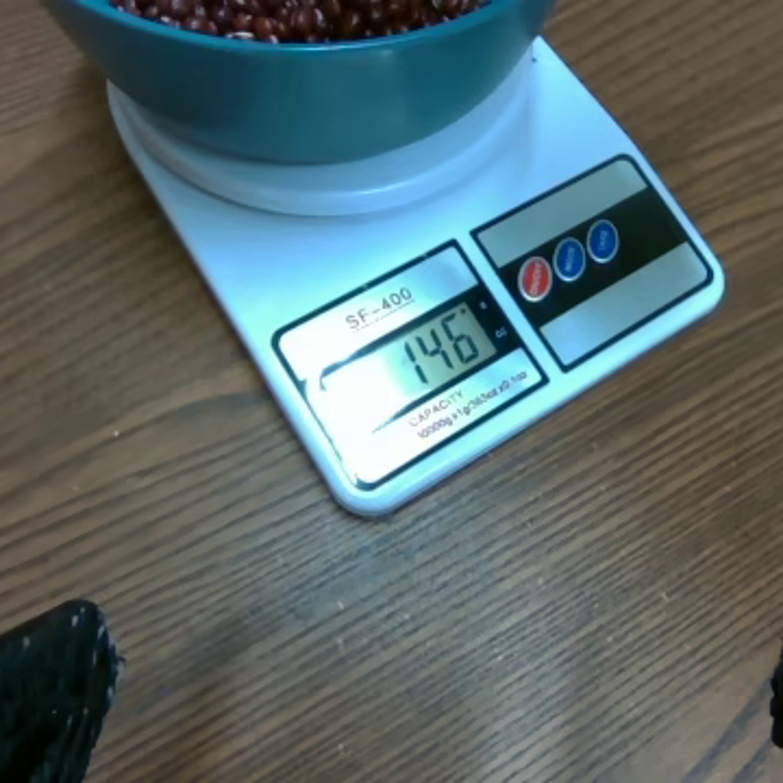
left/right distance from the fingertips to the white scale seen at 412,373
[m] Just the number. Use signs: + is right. -0.014
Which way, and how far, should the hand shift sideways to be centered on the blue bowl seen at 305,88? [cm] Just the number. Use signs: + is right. -3.4
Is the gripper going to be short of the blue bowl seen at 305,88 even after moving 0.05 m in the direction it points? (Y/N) Y
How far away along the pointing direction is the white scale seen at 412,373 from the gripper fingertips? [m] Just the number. 0.126
